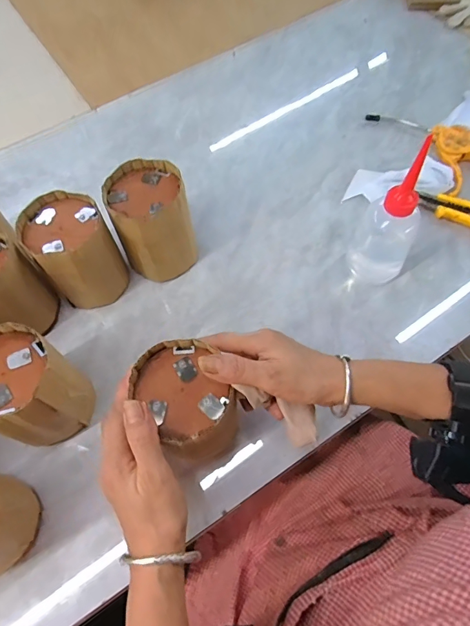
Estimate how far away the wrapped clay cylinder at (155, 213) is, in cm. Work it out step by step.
Edges: (133, 159), (170, 280)
Real span: about 14.5 cm
Span in the image = sqrt((170 - 133)^2 + (280 - 159)^2) = 127 px
Focal length: about 410 px
Distance = focal length * real span / span in the image = 410 * 14.5 / 127 = 46.8 cm
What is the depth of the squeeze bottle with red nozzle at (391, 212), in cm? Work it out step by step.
Edges: (431, 134), (365, 283)
Real span: about 16.8 cm
Span in the image = sqrt((431 - 365)^2 + (283 - 134)^2) = 163 px
Distance = focal length * real span / span in the image = 410 * 16.8 / 163 = 42.3 cm
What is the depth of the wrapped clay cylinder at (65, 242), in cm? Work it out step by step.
Edges: (43, 194), (100, 307)
Real span: about 14.1 cm
Span in the image = sqrt((100 - 43)^2 + (307 - 194)^2) = 127 px
Distance = focal length * real span / span in the image = 410 * 14.1 / 127 = 45.5 cm
